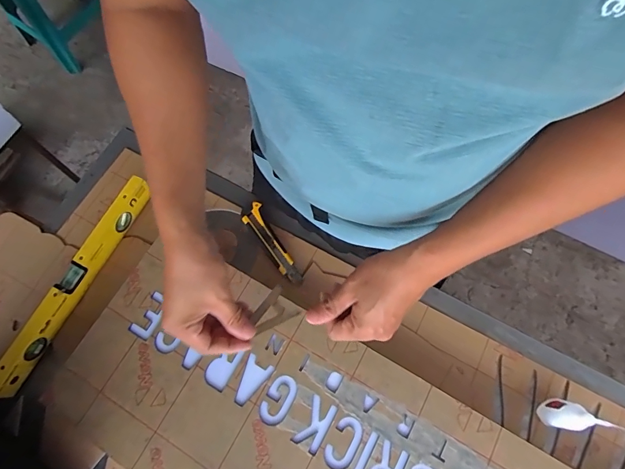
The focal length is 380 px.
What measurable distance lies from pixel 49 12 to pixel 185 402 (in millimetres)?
2037

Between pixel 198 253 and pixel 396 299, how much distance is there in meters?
0.197

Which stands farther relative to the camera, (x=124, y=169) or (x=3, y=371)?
(x=124, y=169)

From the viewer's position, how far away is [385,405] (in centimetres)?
52.5

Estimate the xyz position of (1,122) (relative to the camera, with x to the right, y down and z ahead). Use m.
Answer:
(-0.762, -0.275, 0.867)

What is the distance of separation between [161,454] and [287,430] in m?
0.171

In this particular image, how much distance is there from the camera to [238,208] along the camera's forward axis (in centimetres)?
65.5

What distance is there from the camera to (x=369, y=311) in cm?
37.5

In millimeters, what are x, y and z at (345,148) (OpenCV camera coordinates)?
(26, -71, 312)

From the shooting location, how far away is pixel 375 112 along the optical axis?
0.941 feet

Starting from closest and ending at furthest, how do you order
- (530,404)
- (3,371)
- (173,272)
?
(173,272)
(3,371)
(530,404)

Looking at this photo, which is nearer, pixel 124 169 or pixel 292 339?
pixel 292 339

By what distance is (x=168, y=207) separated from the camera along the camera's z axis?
0.344 meters

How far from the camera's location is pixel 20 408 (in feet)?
1.770

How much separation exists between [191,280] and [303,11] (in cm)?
24.4

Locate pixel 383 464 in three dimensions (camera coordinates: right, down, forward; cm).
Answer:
(9.1, 30.2, 50.2)

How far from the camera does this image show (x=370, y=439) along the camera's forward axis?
1.675 feet

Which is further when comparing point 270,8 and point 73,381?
point 73,381

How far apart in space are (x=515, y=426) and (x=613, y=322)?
3.613 feet

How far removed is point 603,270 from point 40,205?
220.0 cm

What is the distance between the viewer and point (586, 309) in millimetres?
1393

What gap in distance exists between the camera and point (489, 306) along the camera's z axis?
1.383 meters

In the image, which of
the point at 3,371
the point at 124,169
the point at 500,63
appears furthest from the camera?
the point at 124,169
